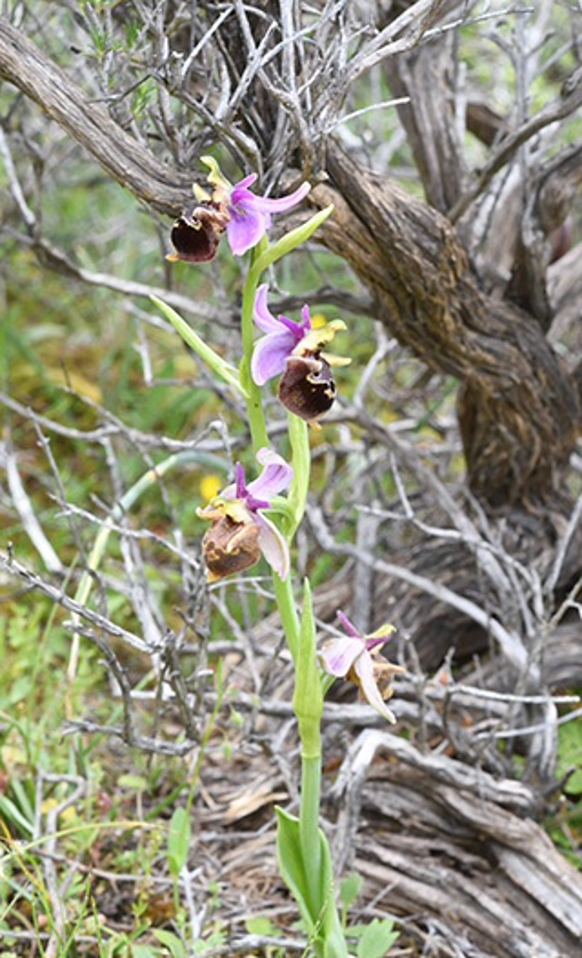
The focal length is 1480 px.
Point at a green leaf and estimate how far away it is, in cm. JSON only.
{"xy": [299, 878], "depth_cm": 50.7}
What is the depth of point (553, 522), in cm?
71.6
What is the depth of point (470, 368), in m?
0.648
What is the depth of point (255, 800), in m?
0.656
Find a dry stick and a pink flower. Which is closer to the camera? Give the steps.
Dry stick: at (428, 588), depth ≈ 67.1 cm
Pink flower: at (226, 217), depth ≈ 44.4 cm
Comparison: 44.4 < 67.1
Answer: pink flower
